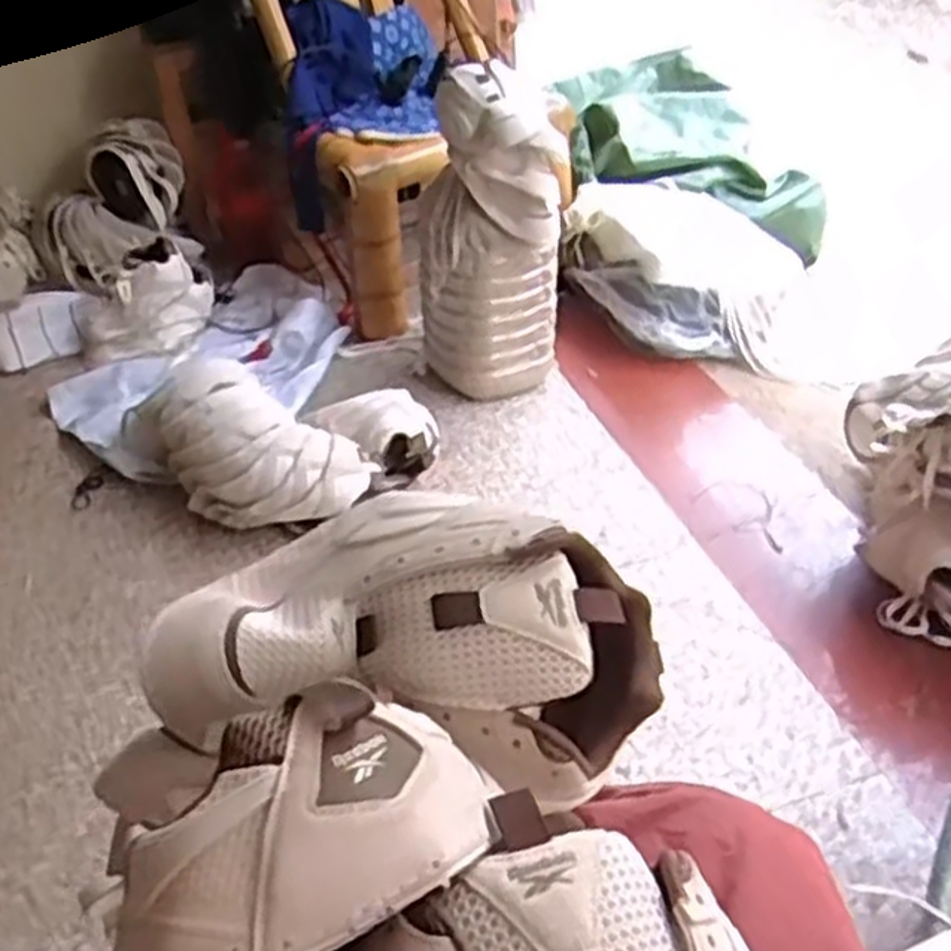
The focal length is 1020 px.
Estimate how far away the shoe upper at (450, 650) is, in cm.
43.6
